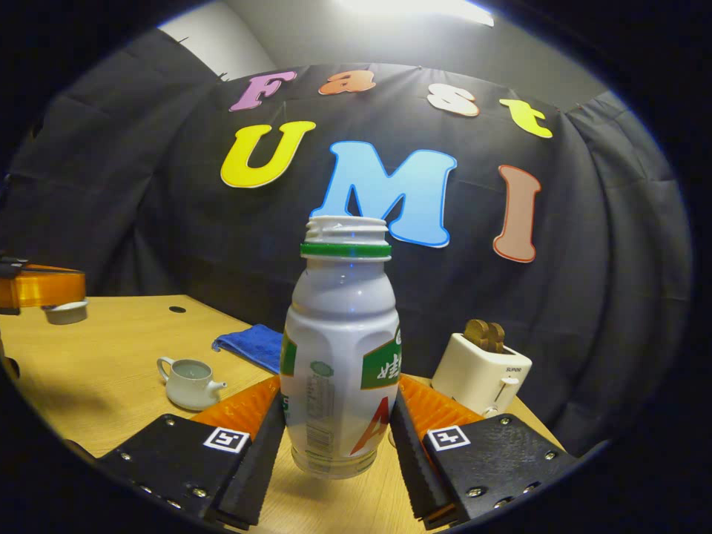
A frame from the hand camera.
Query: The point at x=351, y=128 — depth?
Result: 61.3 centimeters.
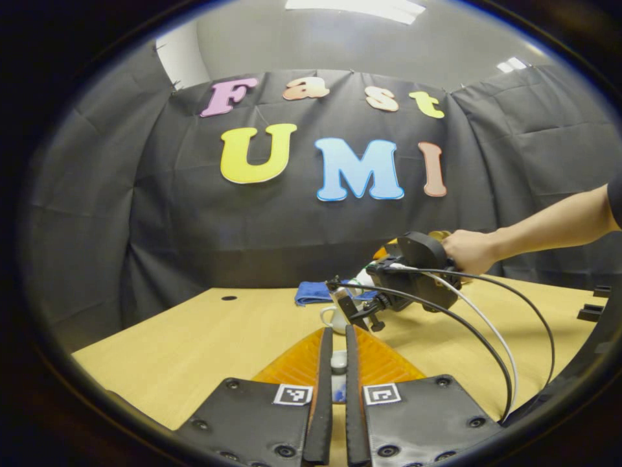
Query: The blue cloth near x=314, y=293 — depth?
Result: 63.9 centimeters.
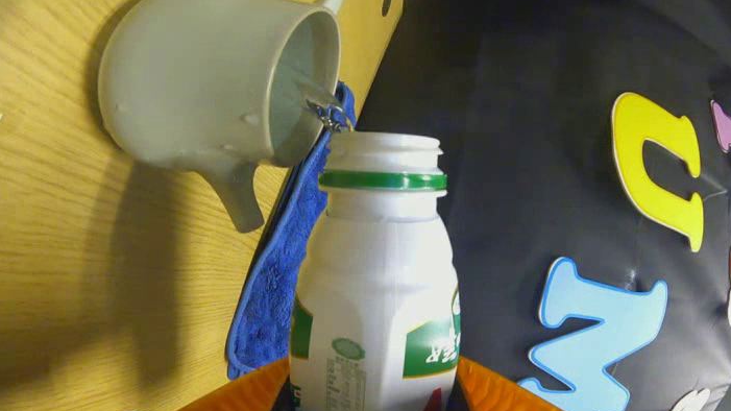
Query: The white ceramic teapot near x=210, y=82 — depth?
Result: 7.9 centimeters.
